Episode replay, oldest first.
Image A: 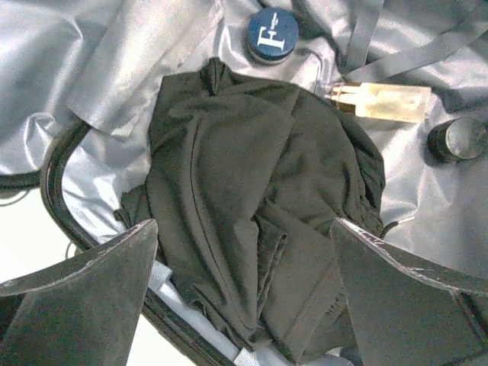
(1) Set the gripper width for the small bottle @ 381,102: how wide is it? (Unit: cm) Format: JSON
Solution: {"estimate_cm": 3.8}
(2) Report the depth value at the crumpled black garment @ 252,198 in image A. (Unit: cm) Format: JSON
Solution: {"estimate_cm": 27.8}
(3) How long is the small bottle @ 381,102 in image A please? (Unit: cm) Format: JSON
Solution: {"estimate_cm": 10.5}
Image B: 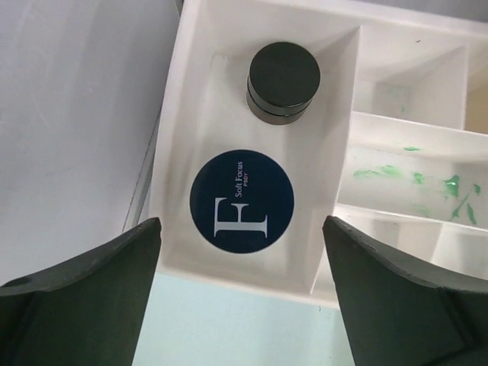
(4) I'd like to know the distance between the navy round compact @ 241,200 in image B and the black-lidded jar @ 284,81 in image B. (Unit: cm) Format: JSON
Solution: {"estimate_cm": 7.9}
